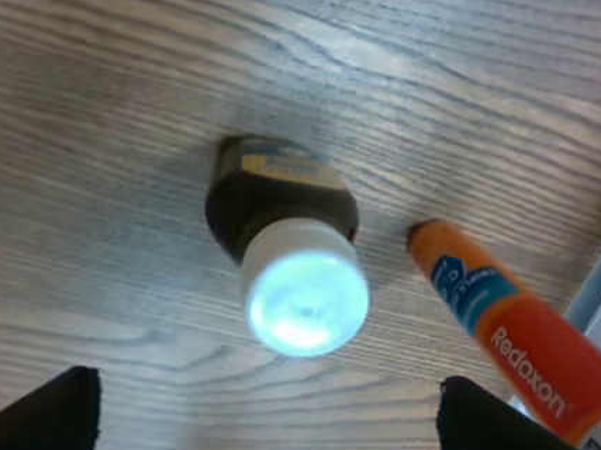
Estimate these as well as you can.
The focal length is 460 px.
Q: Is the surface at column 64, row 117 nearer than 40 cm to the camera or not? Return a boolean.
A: true
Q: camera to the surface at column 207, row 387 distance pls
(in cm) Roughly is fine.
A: 25
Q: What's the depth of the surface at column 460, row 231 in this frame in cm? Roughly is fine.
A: 22
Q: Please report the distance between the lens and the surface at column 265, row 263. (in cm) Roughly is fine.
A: 10
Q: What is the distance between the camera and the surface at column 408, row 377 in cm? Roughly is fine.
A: 26
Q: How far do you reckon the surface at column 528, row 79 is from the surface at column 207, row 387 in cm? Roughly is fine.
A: 22
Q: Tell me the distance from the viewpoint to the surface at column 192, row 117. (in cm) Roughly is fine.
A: 19
